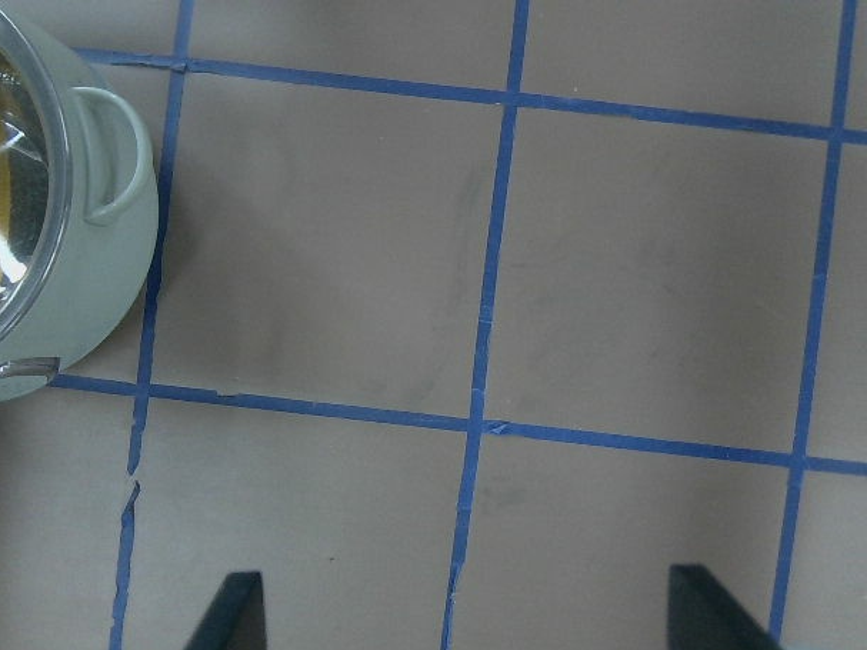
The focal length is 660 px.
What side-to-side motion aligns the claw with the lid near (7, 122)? 11 inches to the left
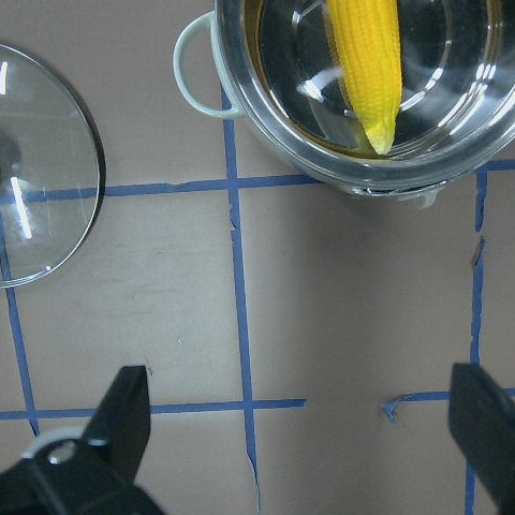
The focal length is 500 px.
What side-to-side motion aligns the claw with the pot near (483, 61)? 6 inches to the right
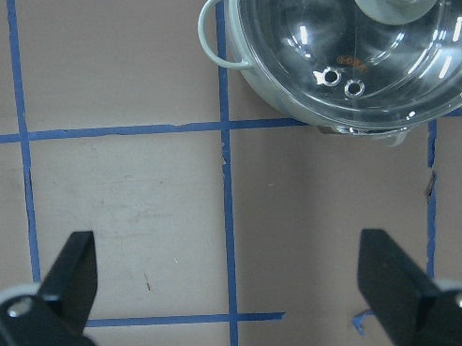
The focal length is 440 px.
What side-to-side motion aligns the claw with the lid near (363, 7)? 4 inches to the right
